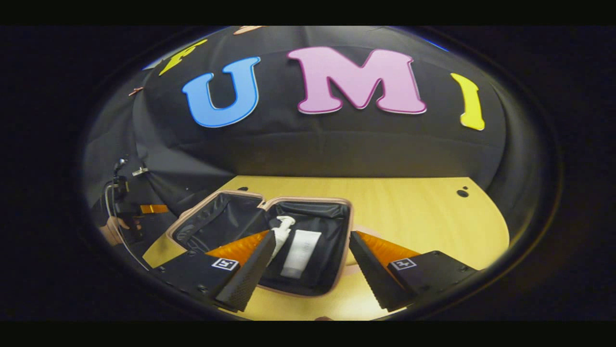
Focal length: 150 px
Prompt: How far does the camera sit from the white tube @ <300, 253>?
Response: 27.9 cm

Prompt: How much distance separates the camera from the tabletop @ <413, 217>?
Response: 32.5 cm

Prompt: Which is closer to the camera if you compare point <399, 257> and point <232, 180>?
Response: point <399, 257>

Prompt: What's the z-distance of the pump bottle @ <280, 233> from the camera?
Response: 31.3 cm

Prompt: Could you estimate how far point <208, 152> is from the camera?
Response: 53.7 cm

